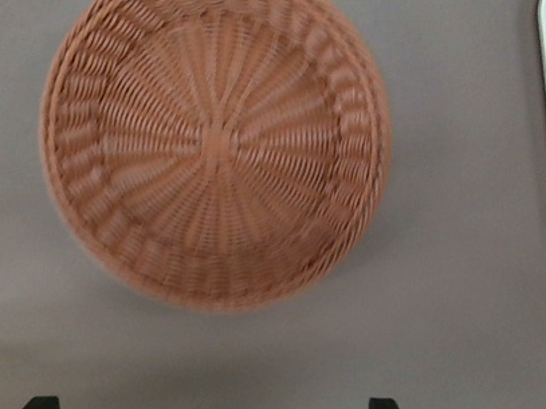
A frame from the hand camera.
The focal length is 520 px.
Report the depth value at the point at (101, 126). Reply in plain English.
Depth: 47.4 centimeters.
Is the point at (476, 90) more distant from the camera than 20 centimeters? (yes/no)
yes
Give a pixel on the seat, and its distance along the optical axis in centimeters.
I can't see the seat here.
